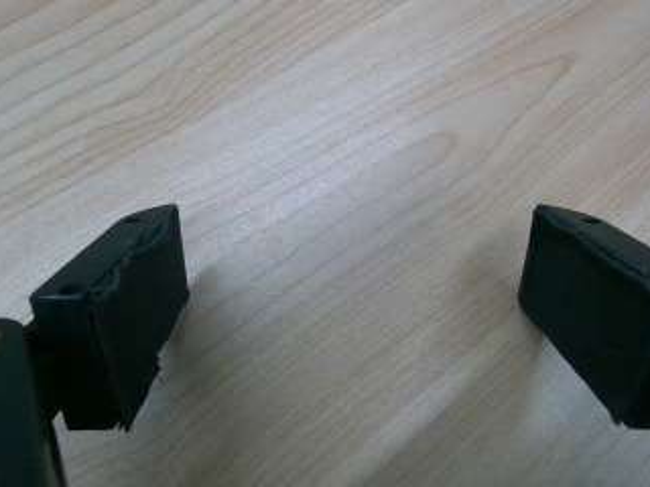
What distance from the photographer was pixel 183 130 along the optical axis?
122 millimetres

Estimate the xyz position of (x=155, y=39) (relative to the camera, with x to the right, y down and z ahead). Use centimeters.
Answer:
(-5.3, -6.3, 13.6)

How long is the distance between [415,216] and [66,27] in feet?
0.407

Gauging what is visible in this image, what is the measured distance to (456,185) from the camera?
0.380ft

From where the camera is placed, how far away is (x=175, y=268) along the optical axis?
0.088 m

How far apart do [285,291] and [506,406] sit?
5.5 centimetres

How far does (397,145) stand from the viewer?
0.397 ft

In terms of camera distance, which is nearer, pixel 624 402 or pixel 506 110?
pixel 624 402

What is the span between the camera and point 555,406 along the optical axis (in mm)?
95

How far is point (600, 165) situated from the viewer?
11.9cm

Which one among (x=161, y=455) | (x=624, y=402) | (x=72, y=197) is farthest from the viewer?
(x=72, y=197)

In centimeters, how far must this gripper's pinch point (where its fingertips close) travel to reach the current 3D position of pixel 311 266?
1.4

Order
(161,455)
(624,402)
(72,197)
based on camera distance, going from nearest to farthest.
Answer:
(624,402), (161,455), (72,197)

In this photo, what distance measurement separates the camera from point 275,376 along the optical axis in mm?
96

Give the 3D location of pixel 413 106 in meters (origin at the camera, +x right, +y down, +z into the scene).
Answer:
(0.025, -0.039, 0.126)

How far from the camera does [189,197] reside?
11.3cm

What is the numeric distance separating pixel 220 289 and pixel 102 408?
0.041 meters

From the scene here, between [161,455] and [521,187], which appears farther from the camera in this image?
[521,187]

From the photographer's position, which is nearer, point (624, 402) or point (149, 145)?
point (624, 402)

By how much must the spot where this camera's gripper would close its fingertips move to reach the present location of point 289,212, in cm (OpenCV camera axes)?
(-1.8, -1.0, 0.1)

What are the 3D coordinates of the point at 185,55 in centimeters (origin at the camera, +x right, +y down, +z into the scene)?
(-4.2, -5.7, 13.3)

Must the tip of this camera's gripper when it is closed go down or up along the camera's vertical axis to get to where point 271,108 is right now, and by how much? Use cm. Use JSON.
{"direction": "up", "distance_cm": 4.0}

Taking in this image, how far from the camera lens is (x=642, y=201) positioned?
4.52 inches

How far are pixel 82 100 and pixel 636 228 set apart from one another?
0.154m

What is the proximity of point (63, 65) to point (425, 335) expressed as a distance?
129 millimetres

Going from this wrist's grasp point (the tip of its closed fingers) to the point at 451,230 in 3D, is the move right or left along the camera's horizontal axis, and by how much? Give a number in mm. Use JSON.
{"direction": "right", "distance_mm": 22}
